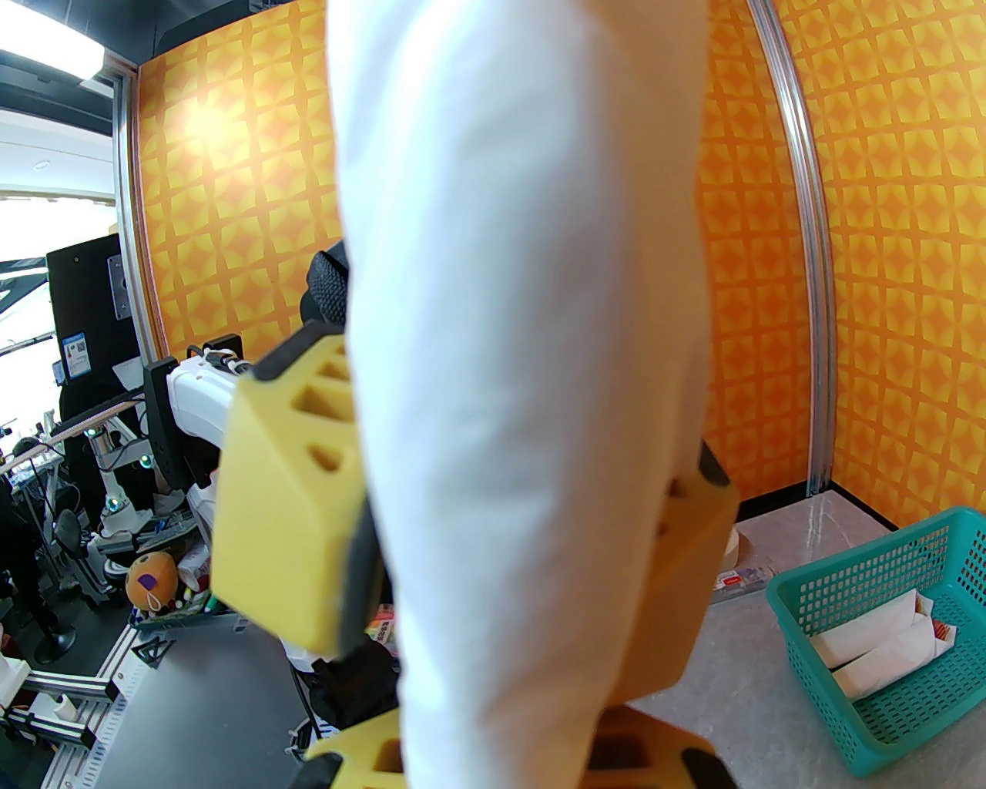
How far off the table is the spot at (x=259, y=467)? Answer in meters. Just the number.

0.435

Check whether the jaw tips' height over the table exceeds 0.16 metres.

yes

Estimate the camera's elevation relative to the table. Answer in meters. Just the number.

0.451

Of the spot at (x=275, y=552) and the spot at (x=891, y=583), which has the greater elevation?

spot at (x=275, y=552)

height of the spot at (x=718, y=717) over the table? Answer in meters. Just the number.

0.000

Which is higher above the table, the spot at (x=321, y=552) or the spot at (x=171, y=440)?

spot at (x=321, y=552)

